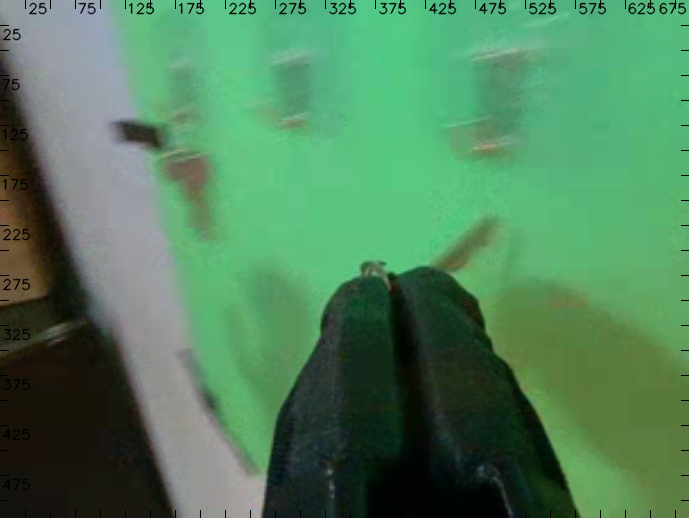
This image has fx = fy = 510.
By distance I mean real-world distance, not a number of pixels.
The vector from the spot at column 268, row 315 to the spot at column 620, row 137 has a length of twenty-one centimetres.
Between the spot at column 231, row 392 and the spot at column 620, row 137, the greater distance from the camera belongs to the spot at column 231, row 392.
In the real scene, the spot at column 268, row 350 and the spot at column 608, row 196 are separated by twenty-two centimetres, point to point.
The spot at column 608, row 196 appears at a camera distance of eleven centimetres.
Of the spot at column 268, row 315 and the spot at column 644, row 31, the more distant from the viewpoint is the spot at column 268, row 315.
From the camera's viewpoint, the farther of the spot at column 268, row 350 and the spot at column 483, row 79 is the spot at column 268, row 350.
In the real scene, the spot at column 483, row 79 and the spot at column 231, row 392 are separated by thirty-one centimetres, point to point.
